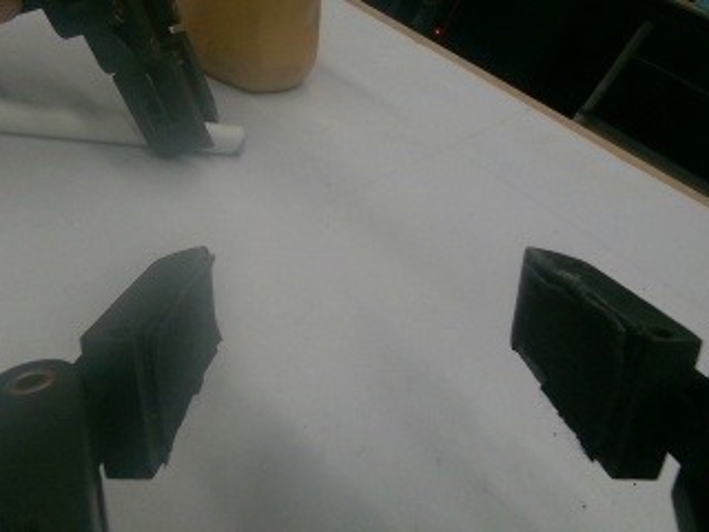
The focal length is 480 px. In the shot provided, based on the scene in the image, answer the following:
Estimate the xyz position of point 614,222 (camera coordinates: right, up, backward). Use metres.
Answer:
(0.154, 0.026, -0.294)

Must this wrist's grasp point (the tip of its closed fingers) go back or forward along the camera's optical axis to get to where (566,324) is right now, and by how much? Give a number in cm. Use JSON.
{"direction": "back", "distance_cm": 2.8}

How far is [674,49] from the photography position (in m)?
1.344

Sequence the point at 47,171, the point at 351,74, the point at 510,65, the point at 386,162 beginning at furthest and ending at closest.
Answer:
the point at 510,65, the point at 351,74, the point at 386,162, the point at 47,171

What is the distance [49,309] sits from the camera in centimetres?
13.0

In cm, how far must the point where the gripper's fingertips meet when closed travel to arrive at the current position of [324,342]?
4.8

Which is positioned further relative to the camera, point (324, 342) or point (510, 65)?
point (510, 65)

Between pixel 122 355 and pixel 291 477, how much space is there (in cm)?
7.3

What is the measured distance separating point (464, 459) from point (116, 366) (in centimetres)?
11.1

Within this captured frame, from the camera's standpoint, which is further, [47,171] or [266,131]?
[266,131]

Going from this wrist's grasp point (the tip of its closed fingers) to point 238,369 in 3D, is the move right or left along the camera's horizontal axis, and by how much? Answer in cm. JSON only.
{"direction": "left", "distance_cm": 3.6}

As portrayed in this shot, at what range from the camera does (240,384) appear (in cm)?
13.5

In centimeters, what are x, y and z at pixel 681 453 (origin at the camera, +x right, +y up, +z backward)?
(4.6, -2.6, -7.0)

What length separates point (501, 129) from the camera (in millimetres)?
346

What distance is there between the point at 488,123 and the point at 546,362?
0.289 meters

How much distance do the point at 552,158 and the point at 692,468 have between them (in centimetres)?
30.2

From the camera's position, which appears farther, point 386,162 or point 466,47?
point 466,47

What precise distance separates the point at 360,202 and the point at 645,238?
0.605 feet

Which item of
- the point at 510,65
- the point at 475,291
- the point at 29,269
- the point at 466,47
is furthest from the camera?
the point at 466,47

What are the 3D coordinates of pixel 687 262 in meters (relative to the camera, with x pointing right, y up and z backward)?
(0.191, 0.002, -0.286)

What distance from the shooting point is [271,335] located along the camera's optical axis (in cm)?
15.0

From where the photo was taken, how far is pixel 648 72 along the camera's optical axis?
140.3 centimetres

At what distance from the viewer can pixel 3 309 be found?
126 millimetres

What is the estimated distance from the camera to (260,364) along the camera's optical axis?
0.465 ft

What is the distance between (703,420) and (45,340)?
141 mm

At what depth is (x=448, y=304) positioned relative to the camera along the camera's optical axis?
18.9 cm

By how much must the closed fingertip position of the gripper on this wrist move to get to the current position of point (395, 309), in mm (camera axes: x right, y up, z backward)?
(12, -9, -65)
